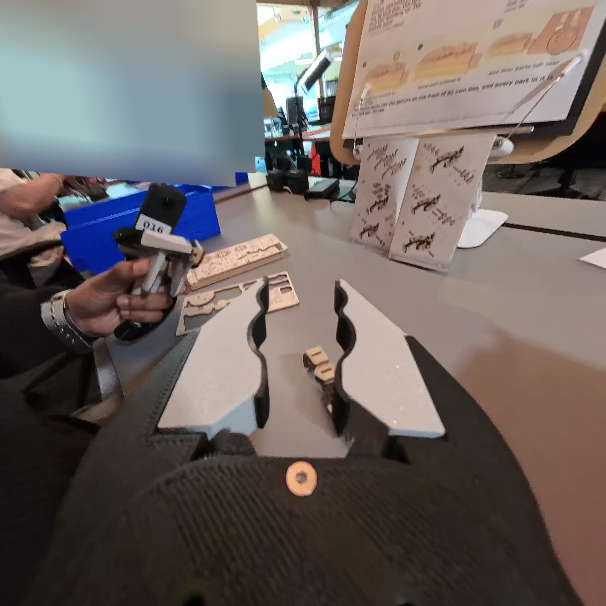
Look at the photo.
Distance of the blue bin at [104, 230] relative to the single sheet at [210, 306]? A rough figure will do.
~11 inches.
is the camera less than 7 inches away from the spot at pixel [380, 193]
No.
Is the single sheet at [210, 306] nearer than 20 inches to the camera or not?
Yes.
